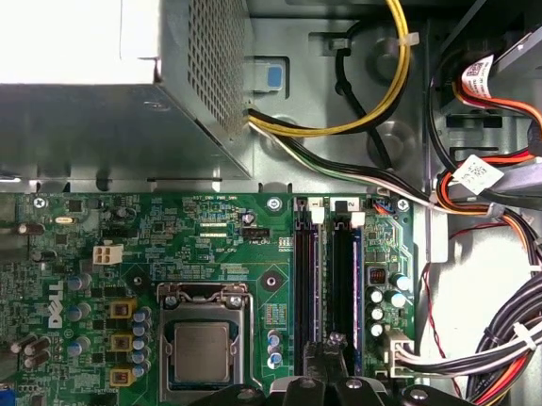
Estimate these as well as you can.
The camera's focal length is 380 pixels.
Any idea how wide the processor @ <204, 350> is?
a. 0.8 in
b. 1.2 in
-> b. 1.2 in
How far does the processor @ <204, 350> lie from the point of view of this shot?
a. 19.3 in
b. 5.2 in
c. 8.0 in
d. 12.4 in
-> c. 8.0 in
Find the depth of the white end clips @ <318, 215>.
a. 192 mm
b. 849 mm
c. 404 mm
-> a. 192 mm
